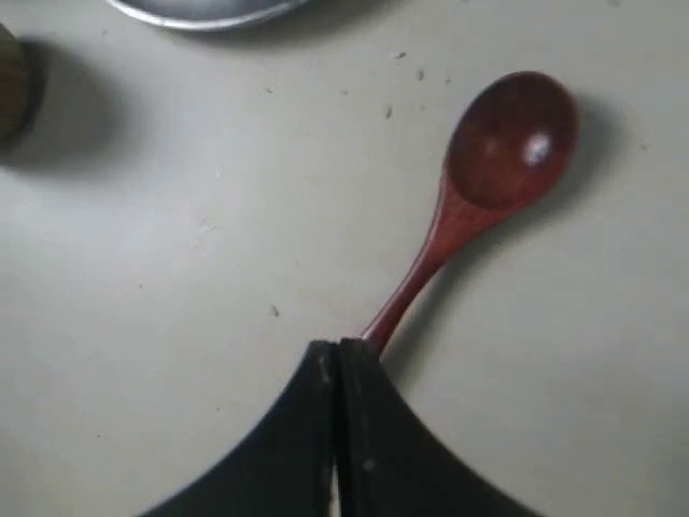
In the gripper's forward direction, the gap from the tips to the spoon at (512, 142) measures 8 cm.
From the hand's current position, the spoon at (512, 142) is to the right.
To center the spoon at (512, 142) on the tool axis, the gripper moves 6 cm right and 4 cm up.
